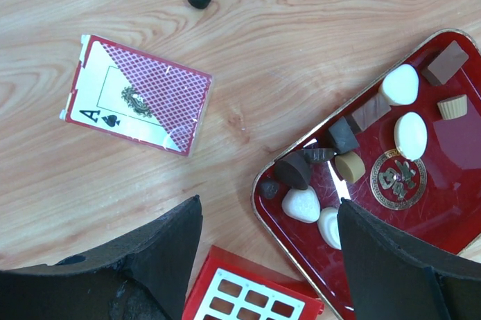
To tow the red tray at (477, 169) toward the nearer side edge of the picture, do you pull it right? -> yes
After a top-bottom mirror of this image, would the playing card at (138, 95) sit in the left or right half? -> left
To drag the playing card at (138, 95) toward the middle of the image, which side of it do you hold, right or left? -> right
